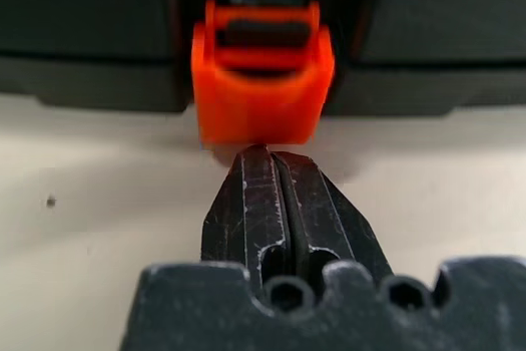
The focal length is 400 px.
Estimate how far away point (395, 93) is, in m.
0.090
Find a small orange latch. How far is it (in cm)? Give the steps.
Location: (264, 97)
Edge pixels: (192, 74), (334, 69)
Size in the image = √((334 - 192)² + (74 - 69)²) = 142 px
True size ≈ 2.5 cm
Depth = focal length · true size / size in the image = 400 · 2.5 / 142 = 7.0 cm
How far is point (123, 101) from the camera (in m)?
0.097
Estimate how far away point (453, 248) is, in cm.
9.2
